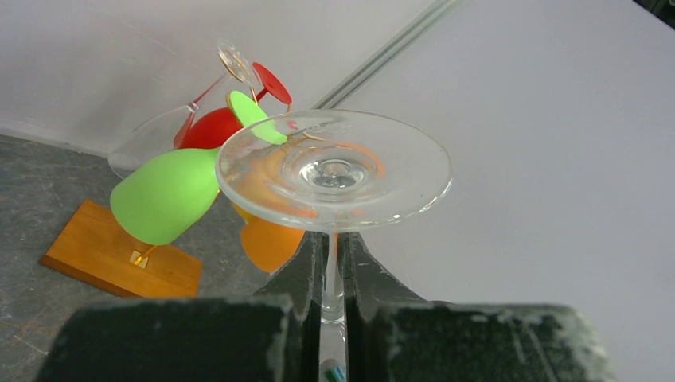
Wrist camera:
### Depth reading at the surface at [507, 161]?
Roughly 26.9 inches.

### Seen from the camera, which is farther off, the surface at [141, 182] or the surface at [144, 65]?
The farther one is the surface at [144, 65].

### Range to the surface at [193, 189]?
It's 13.5 inches away.

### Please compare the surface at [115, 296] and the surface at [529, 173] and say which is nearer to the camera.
The surface at [115, 296], I think.

